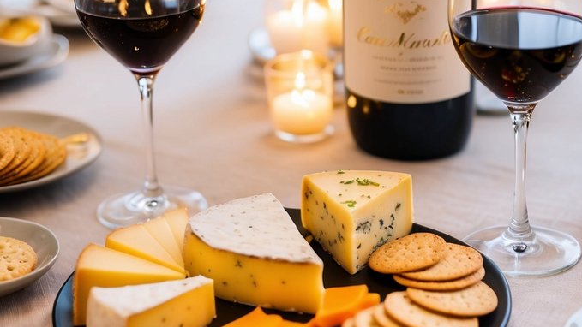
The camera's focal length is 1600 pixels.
Estimate depth: the round cracker near column 429, row 318. Answer: The camera is 28.1 inches from the round cracker near column 429, row 318.
distance camera the wine glass near column 521, row 33 Answer: That's 31.6 inches.
Let me check the distance from the glass votive holder near column 300, row 96 to the soft cheese block near column 255, row 255. Answer: I get 9.2 inches.
Is the soft cheese block near column 255, row 255 nearer the camera than the surface at column 488, row 194 is? Write 1 for yes and 0 for no. Answer: 1
Depth reading at the glass votive holder near column 300, row 96? Answer: About 38.3 inches from the camera.
Does the surface at column 116, row 179 appear deeper in the image than the surface at column 229, row 240? Write 1 for yes and 0 for no. Answer: 1
